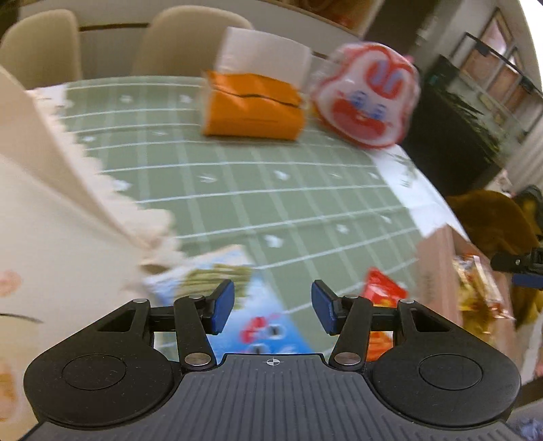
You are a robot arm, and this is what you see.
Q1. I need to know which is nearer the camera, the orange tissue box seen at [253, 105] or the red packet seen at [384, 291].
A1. the red packet

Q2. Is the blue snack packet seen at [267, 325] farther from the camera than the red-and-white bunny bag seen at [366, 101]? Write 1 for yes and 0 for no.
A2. 0

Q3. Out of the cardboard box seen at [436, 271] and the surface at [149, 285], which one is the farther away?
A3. the cardboard box seen at [436, 271]

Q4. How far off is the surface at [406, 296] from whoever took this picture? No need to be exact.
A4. 27 cm

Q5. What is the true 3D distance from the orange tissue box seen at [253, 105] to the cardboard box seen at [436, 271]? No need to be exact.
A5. 33 cm

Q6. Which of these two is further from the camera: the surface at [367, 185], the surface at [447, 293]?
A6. the surface at [367, 185]

